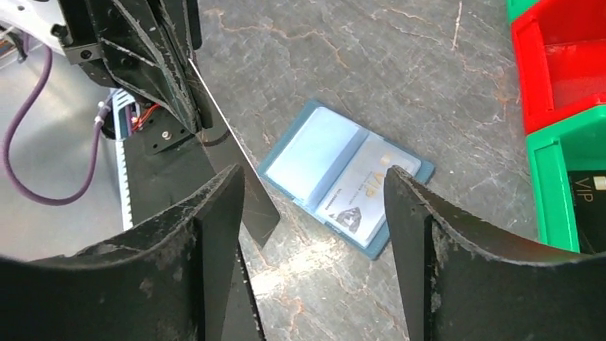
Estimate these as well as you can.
If a tool must reach the pale credit card seen at 352,206 from the side not facing the dark card seen at 605,201, is that left or right, from the camera's view?

left

To shift the view from the dark card seen at 605,201 toward the pale credit card seen at 352,206, should the camera pan left or right?

left

